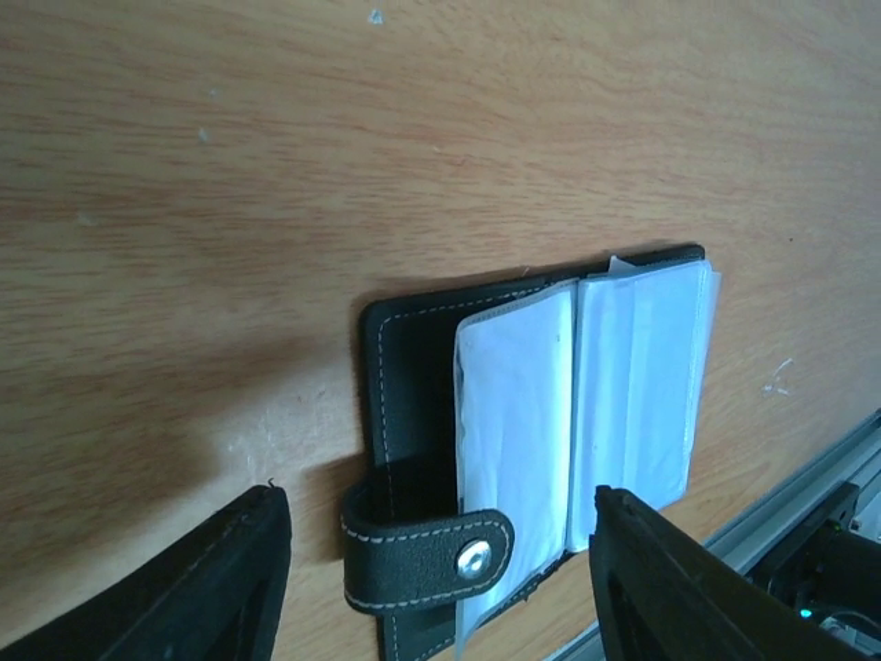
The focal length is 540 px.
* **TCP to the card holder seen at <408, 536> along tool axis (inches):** 0.5
